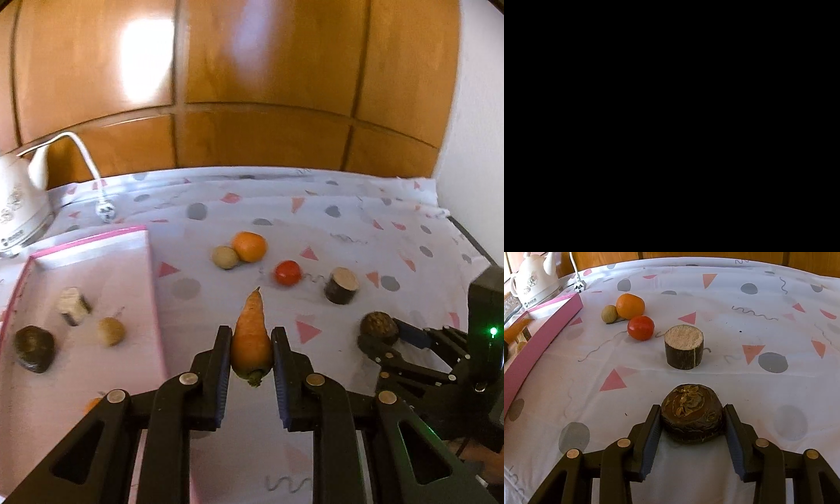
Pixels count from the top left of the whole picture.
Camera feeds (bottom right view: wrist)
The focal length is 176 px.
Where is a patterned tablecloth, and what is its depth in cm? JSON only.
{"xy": [781, 334], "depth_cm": 18.8}
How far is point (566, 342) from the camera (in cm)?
19.4
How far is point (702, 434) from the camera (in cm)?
9.7
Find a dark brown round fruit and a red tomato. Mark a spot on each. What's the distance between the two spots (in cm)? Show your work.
Dark brown round fruit: at (692, 417), depth ≈ 9.9 cm
Red tomato: at (640, 328), depth ≈ 17.9 cm
Difference in the image plane ≈ 8.8 cm
Depth difference = 17.9 - 9.9 = 8.0 cm
Straight-line distance = √(difference in the image plane² + depth difference²) = √(8.8² + 8.0²) = 11.9 cm
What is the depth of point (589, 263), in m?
0.416
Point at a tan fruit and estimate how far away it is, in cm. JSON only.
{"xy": [609, 313], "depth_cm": 21.3}
